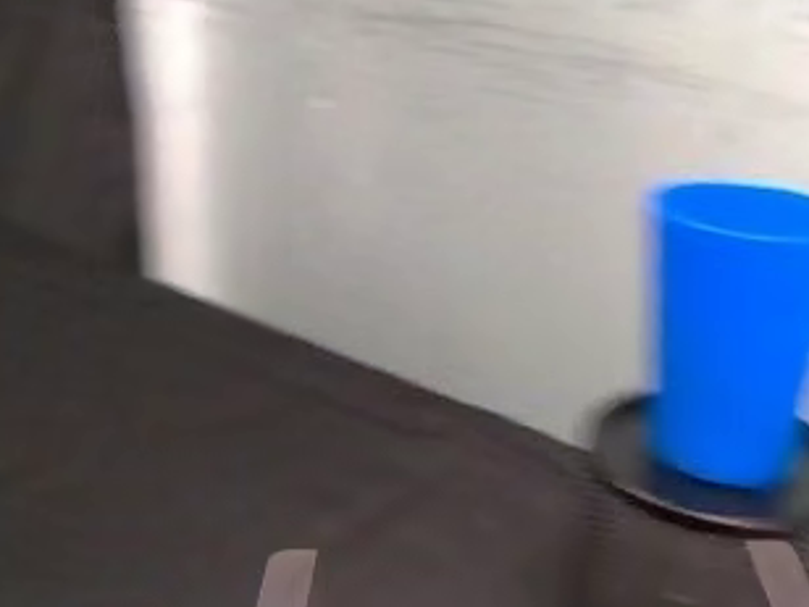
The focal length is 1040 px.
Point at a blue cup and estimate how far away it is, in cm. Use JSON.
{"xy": [752, 256], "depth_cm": 28.0}
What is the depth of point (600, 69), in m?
0.787
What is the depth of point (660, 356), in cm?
31.3
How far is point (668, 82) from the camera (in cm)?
75.7
